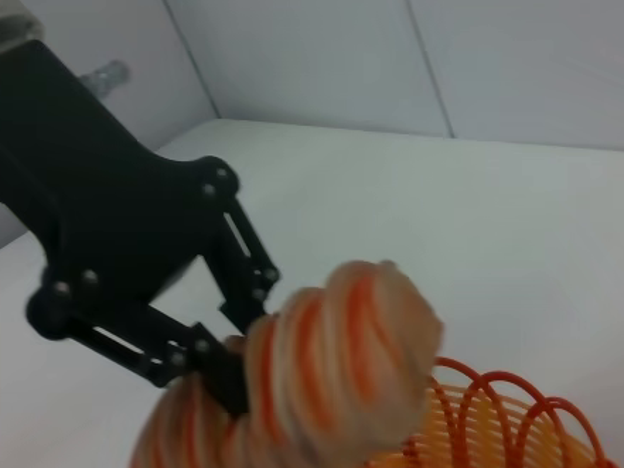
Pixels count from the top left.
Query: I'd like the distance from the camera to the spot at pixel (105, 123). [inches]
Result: ~10.9in.
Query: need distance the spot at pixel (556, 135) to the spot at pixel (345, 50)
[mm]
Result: ~236mm.
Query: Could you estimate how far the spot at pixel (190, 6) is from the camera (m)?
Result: ~1.002m.
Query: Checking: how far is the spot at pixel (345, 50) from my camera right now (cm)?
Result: ~79.6cm.
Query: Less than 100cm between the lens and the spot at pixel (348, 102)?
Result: Yes.
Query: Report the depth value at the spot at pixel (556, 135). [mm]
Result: ~642mm.
